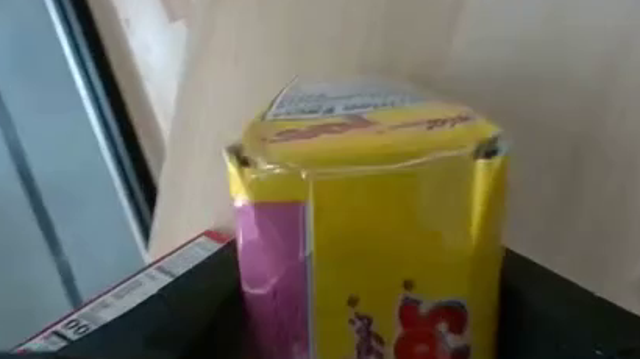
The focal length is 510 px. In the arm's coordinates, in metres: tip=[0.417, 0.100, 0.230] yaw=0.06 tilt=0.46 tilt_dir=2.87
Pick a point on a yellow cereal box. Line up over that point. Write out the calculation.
Yellow cereal box: at (367, 270)
Where the gripper would land: (366, 254)
Gap right in the picture ~ 0.013 m
Gap up in the picture ~ 0.011 m, after correcting for the viewing angle (in raw pixels, the point is below the landing spot)
Picture right, in the arm's axes = (cos(yaw), sin(yaw)) = (cos(0.06), sin(0.06)) = (0.998, 0.060)
Picture up, in the arm's axes = (-sin(yaw), cos(yaw)) = (-0.060, 0.998)
Move = gap right * picture right + gap up * picture up = 0.013 * (0.998, 0.060) + 0.011 * (-0.060, 0.998) = (0.012, 0.012) m
Goal = tip + move = (0.417, 0.100) + (0.012, 0.012) = (0.429, 0.112) m
Distance to move = sqrt(0.012**2 + 0.012**2) = 0.017 m
Lined up already (within 0.02 m)? 0.017 < 0.02, so yes
